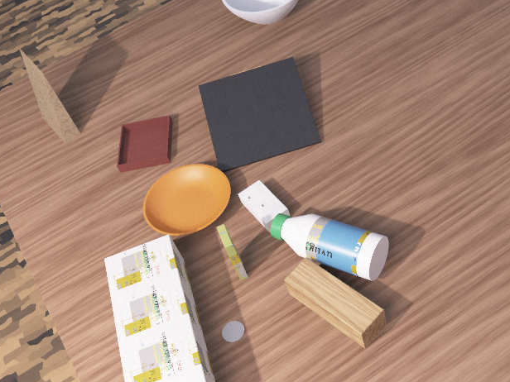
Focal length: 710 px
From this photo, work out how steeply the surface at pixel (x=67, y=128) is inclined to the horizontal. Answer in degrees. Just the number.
90
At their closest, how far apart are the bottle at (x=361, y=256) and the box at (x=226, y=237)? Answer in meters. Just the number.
0.04
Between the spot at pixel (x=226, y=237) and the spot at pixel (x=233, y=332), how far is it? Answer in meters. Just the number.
0.11
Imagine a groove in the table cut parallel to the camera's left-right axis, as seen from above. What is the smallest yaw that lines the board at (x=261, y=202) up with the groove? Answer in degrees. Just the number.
57
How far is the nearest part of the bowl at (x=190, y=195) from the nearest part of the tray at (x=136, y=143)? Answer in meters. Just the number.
0.04
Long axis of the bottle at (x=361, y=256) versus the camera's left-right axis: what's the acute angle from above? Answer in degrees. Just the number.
31
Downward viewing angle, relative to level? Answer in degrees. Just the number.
48
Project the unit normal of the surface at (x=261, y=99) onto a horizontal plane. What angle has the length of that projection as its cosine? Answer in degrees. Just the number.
76
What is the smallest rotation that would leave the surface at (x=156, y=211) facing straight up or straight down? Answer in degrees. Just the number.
37
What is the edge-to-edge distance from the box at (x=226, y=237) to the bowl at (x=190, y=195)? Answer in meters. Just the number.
0.05
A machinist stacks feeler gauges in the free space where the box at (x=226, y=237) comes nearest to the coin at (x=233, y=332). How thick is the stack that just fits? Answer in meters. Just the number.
0.05
